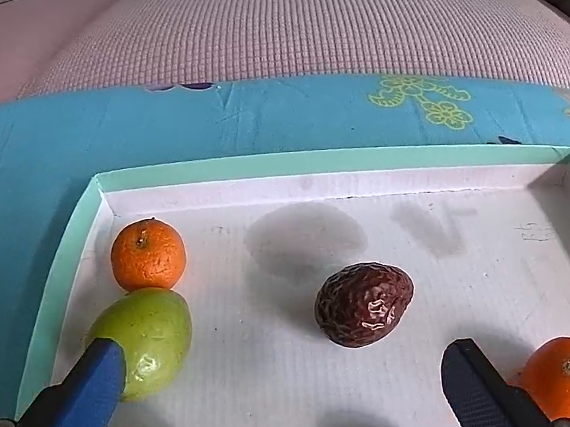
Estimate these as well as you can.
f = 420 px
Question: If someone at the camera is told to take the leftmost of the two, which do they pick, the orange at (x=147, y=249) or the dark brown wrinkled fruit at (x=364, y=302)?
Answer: the orange

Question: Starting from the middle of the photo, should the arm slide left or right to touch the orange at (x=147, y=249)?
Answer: left

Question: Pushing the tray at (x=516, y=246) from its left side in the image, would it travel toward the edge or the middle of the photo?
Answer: the edge

